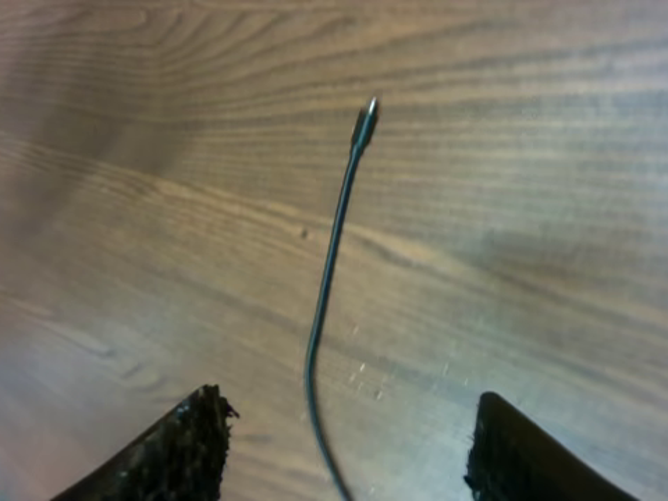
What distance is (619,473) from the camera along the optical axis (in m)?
0.209

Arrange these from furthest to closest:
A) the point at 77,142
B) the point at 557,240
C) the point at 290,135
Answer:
the point at 77,142 > the point at 290,135 > the point at 557,240

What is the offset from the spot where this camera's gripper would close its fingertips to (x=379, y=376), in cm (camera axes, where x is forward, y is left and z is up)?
(17.8, -2.3, -4.2)

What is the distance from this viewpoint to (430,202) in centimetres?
24.6

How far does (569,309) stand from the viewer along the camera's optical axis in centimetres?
21.4

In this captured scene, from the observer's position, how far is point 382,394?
27.3 centimetres

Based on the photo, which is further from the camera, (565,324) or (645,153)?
(565,324)

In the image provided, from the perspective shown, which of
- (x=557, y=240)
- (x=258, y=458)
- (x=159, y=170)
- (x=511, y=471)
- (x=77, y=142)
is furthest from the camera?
(x=77, y=142)

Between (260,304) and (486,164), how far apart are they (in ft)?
0.577

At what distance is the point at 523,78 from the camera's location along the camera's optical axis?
0.215 metres

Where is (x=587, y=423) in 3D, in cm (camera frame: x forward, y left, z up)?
(21.4, -12.5, -8.5)

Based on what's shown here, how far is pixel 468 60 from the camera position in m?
0.229

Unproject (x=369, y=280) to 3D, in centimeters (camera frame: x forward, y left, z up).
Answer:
(27.0, -2.2, -1.8)

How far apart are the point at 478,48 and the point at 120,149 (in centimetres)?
29.6

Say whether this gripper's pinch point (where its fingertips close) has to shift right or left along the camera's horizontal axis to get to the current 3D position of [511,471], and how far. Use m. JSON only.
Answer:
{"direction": "right", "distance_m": 0.025}

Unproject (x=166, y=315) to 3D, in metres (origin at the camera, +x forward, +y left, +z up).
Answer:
(0.370, 0.134, -0.052)

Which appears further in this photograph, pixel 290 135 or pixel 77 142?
pixel 77 142

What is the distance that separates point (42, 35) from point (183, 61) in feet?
0.635

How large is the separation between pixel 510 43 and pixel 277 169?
15.6 cm

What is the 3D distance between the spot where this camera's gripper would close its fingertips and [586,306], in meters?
0.164

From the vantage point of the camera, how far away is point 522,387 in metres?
0.229

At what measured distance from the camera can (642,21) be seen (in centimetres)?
18.8

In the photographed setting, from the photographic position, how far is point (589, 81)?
20.1 centimetres

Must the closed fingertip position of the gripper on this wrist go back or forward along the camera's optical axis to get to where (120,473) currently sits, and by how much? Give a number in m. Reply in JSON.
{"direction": "back", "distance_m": 0.034}

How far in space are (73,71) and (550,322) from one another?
0.434 meters

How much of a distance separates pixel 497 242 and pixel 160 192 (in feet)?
0.852
